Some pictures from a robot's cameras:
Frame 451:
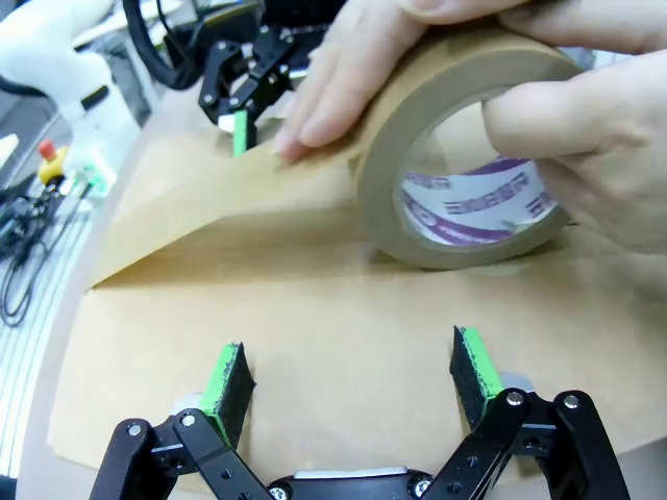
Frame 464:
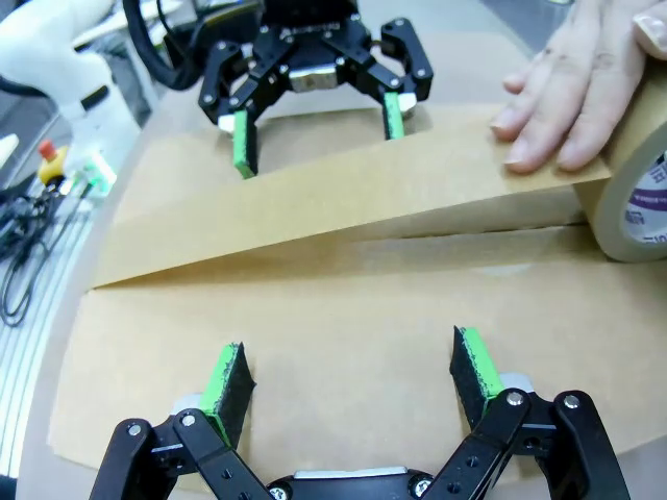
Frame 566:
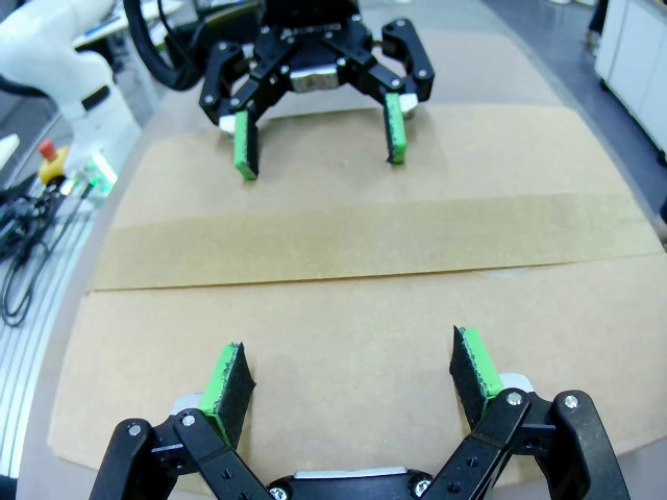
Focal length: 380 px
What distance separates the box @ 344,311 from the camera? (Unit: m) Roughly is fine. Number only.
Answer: 0.16
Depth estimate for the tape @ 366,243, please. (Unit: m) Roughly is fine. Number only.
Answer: 0.18
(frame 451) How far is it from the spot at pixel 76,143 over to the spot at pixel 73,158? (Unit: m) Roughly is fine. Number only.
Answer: 0.04
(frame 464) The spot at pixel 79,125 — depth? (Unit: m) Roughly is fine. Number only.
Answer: 0.54
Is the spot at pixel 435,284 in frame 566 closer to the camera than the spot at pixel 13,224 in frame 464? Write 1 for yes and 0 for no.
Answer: 1
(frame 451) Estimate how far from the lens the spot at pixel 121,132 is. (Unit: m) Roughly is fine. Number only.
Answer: 0.60
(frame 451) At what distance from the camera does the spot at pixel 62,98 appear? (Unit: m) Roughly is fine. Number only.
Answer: 0.47
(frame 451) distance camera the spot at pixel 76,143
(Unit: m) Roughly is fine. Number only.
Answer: 0.57
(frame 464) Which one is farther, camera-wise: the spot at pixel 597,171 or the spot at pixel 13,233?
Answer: spot at pixel 13,233
